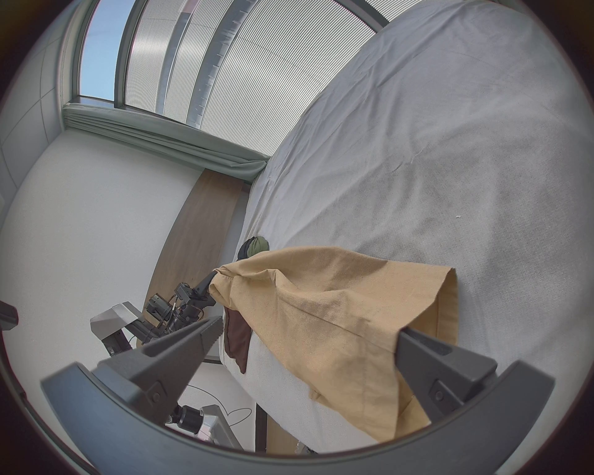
**The spot at [199, 125] to the spot at [392, 202], how far?
Options: 4035 mm | 6662 mm | 2444 mm | 1480 mm**
1480 mm

**Do you think the spot at [392, 202] or the spot at [253, 174] is closer to the camera?
Options: the spot at [392, 202] | the spot at [253, 174]**
the spot at [392, 202]

**Check if the spot at [383, 128] is closer to camera than the spot at [199, 125].
Options: Yes | No**
Yes

